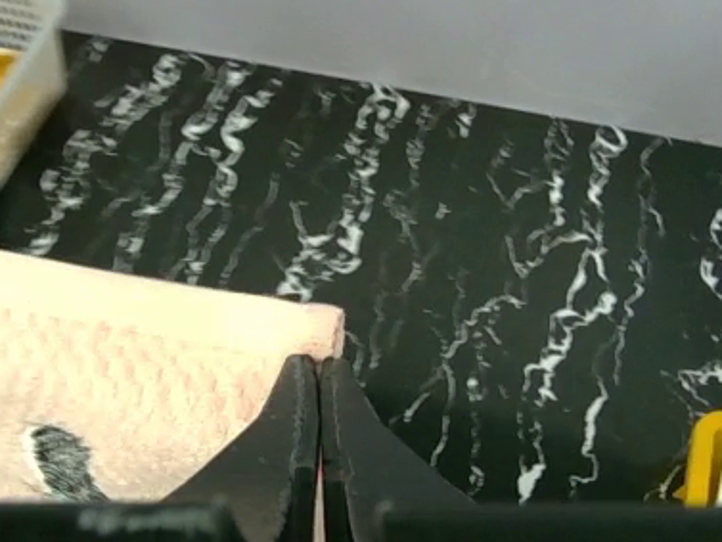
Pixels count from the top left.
Q1. How much distance separates the camera from the spot at (x=393, y=293)?
A1. 0.638 meters.

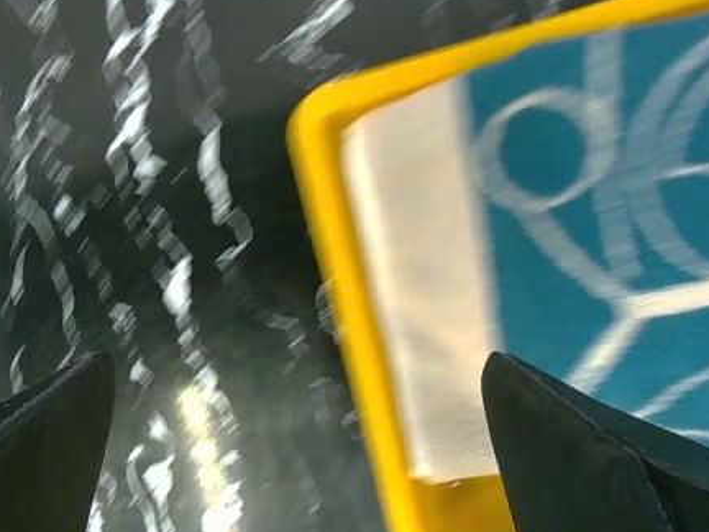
Q2. How much distance separates the camera from the spot at (x=386, y=348)?
A2. 0.290 meters.

